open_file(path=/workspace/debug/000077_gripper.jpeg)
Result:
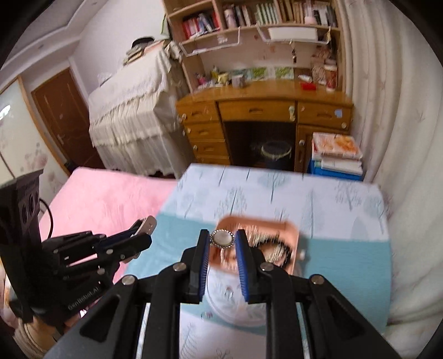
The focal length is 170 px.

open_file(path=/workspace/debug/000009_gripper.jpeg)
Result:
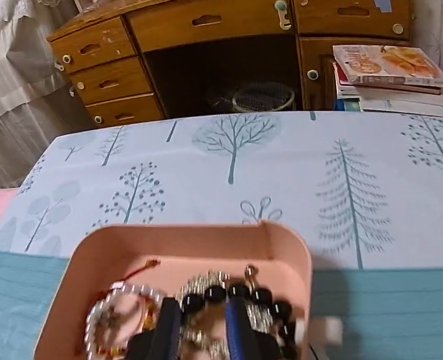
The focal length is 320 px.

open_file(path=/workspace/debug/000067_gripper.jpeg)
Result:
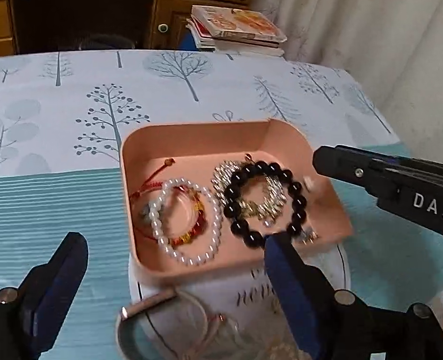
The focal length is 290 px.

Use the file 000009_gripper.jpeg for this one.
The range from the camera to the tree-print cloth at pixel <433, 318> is 16.9 cm.
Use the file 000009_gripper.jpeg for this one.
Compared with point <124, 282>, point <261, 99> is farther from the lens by 95.5 cm.
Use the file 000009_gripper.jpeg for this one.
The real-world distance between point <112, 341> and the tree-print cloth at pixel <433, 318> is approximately 23.9 cm.
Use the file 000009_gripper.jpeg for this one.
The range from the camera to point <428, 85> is 56.7 cm.
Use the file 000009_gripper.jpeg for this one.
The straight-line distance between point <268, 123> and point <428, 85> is 48.1 cm.
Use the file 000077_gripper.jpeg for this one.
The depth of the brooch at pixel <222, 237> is 12.5 cm.
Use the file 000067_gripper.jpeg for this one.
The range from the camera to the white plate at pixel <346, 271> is 26.3 cm.
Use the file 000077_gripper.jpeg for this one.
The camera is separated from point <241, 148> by 139.6 cm.
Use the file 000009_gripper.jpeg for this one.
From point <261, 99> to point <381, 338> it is 109.3 cm.
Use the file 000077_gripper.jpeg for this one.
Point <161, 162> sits 152.2 cm from the camera.
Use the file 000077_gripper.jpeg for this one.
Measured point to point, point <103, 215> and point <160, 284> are 93.3 cm apart.
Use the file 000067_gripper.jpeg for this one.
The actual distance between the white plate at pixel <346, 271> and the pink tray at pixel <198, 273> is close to 16.2 cm.
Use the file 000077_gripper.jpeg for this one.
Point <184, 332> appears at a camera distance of 25.4 cm.
